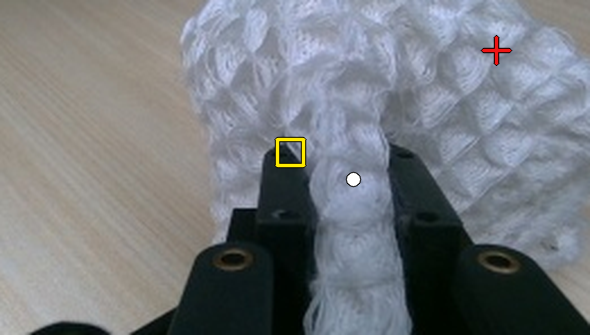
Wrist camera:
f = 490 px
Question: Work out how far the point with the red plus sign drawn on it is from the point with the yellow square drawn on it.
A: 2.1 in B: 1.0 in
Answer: A

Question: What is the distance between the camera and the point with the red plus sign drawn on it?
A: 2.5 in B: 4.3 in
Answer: B

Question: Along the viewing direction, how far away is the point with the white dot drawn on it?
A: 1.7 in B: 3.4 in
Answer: B

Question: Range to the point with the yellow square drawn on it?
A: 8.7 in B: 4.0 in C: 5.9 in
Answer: B

